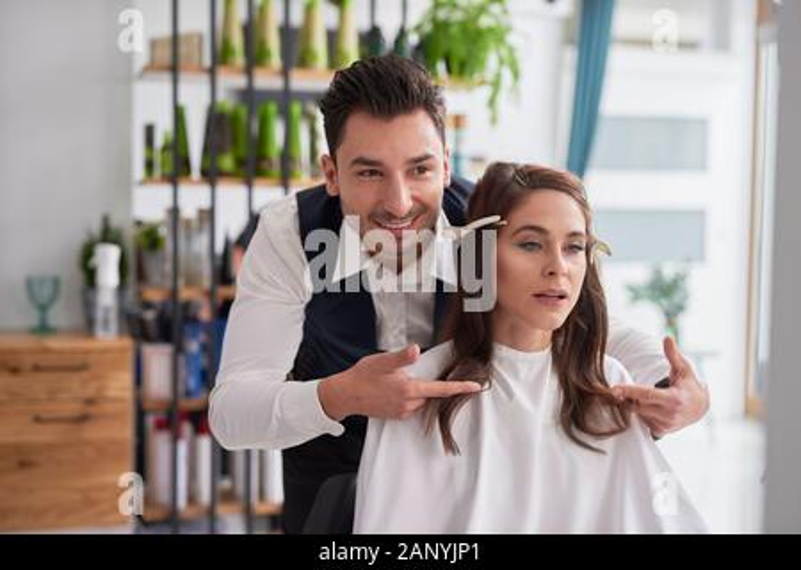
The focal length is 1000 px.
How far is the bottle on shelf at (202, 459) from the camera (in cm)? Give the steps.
Edge pixels: (204, 413), (200, 505)
Physical size ≈ 28.4 cm
Apparent size = √((204 − 200)² + (505 − 413)²) = 92 px
Distance = focal length × physical size ÷ apparent size = 1000 × 28.4 ÷ 92 = 308.7 cm
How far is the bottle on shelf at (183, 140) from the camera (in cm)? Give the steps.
Edge pixels: (180, 104), (185, 177)
Physical size ≈ 21.8 cm
Apparent size = √((185 − 180)² + (177 − 104)²) = 73 px
Distance = focal length × physical size ÷ apparent size = 1000 × 21.8 ÷ 73 = 298.6 cm
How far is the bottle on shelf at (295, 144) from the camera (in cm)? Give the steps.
Edge pixels: (295, 100), (295, 178)
Physical size ≈ 23.9 cm
Apparent size = 178 − 100 = 78 px
Distance = focal length × physical size ÷ apparent size = 1000 × 23.9 ÷ 78 = 306.4 cm
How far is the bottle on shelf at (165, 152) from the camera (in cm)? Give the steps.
Edge pixels: (166, 132), (166, 178)
Physical size ≈ 14.0 cm
Apparent size = 178 − 132 = 46 px
Distance = focal length × physical size ÷ apparent size = 1000 × 14.0 ÷ 46 = 304.3 cm
